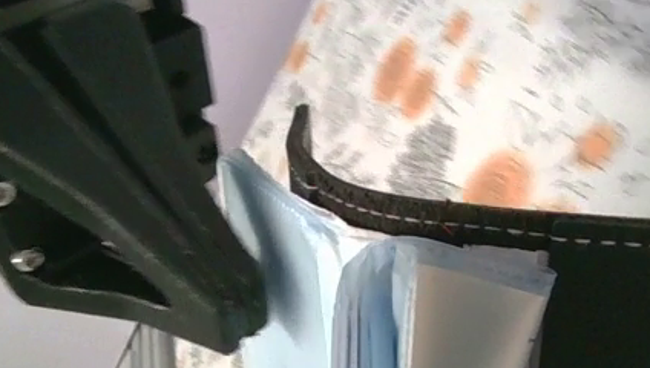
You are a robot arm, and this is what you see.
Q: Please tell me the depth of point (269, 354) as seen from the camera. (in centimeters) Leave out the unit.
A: 14.4
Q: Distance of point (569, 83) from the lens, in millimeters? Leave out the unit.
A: 261
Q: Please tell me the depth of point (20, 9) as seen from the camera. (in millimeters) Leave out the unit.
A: 152
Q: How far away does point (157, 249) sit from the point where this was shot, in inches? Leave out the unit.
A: 4.9
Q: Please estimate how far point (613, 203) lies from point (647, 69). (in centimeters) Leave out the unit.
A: 4.9
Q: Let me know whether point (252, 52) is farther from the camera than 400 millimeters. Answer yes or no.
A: yes
